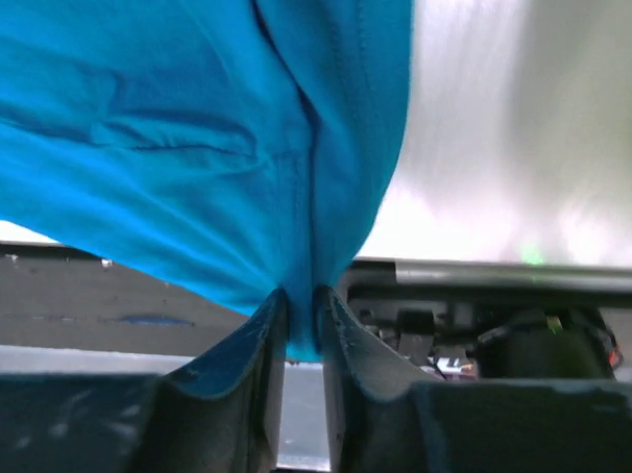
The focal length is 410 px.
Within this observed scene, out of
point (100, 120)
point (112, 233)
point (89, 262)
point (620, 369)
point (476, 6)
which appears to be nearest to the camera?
point (476, 6)

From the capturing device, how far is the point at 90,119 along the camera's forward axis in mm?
141

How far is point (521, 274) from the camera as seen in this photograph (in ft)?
0.641

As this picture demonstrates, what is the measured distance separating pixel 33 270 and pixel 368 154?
0.203m

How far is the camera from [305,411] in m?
0.391

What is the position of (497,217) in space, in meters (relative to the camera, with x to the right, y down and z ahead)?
(0.074, -0.008, 0.166)

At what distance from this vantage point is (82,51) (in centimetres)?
12.5

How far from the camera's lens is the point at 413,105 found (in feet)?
0.428

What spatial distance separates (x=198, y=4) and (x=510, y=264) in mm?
165

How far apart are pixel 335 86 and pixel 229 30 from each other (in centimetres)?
3.4

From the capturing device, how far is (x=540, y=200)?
0.157 m

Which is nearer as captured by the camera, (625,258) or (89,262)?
(625,258)

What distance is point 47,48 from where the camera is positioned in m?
0.124

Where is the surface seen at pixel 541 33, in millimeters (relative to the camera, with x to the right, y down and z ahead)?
(61, -54, 109)

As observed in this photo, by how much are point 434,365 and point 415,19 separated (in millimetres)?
229

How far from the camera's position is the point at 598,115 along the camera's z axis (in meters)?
0.126

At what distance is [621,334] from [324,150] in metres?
0.197

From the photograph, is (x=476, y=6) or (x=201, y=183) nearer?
(x=476, y=6)

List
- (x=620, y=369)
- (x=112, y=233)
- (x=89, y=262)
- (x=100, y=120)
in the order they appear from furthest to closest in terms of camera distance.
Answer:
(x=620, y=369) > (x=89, y=262) > (x=112, y=233) > (x=100, y=120)

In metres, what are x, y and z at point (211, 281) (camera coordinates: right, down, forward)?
(-0.048, 0.021, 0.187)

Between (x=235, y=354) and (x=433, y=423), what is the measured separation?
0.061 m

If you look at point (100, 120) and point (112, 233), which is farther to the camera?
point (112, 233)

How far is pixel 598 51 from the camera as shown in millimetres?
111
